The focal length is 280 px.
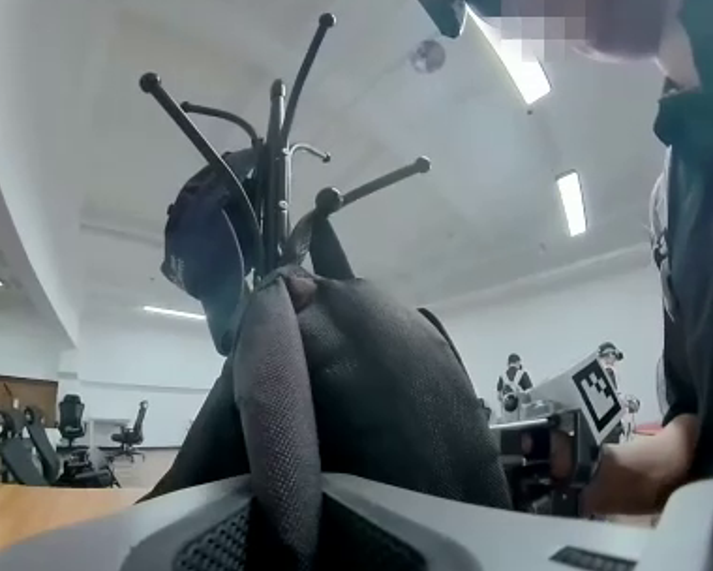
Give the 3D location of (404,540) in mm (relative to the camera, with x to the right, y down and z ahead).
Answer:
(15, 62, 55)

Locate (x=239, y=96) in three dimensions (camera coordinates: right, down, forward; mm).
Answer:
(-867, -1581, 2033)

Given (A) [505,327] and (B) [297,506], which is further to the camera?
(A) [505,327]

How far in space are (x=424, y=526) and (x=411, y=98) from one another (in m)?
2.836

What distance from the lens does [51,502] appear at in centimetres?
44.6

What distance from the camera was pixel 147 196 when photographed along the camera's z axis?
266.3 cm

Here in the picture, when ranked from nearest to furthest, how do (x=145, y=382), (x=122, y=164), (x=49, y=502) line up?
(x=49, y=502), (x=122, y=164), (x=145, y=382)

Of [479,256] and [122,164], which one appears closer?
[122,164]

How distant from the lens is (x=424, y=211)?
148.58 inches

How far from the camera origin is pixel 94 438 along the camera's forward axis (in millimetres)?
3268

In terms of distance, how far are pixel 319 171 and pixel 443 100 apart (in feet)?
4.489

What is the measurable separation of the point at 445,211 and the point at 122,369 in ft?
19.746

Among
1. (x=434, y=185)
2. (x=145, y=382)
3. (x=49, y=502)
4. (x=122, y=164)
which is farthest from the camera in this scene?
(x=145, y=382)

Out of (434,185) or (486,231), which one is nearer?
(434,185)

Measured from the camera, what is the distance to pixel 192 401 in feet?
15.060

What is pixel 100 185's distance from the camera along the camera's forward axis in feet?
7.518

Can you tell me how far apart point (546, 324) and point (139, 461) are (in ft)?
24.696

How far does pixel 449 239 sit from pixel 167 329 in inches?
209.65

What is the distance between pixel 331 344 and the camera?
12.1 cm

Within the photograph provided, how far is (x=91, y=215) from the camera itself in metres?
2.580

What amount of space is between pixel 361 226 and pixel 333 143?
140.1 cm

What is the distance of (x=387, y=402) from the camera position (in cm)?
11.4

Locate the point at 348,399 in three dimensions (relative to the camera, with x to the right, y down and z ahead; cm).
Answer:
(-0.2, 4.7, 11.2)
